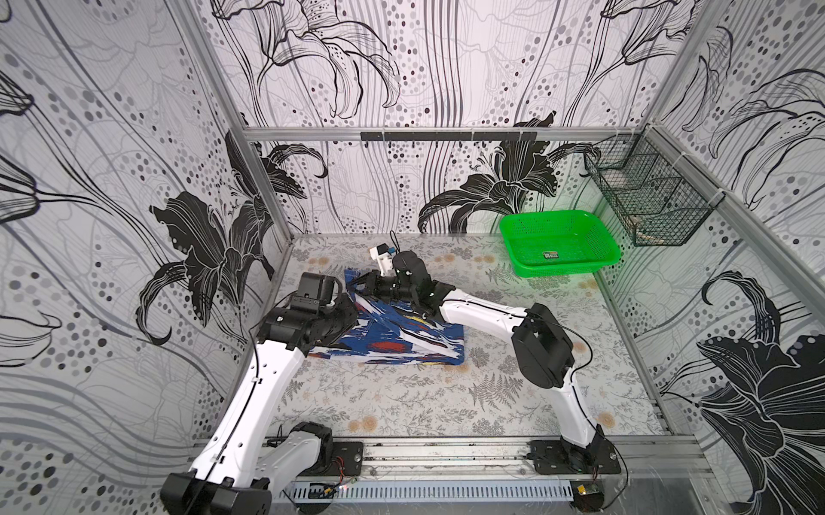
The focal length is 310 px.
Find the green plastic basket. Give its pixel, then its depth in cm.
(536, 245), 119.4 cm
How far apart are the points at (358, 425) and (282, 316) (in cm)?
45.8
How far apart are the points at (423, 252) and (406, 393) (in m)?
0.518
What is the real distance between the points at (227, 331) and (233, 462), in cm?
61.6
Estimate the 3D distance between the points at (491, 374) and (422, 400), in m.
0.207
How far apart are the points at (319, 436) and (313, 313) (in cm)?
28.4
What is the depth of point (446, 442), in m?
0.786
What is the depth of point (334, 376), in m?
0.888
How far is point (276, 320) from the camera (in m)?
0.496
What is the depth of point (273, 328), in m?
0.492
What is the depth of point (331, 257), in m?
1.173
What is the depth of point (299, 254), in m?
1.184
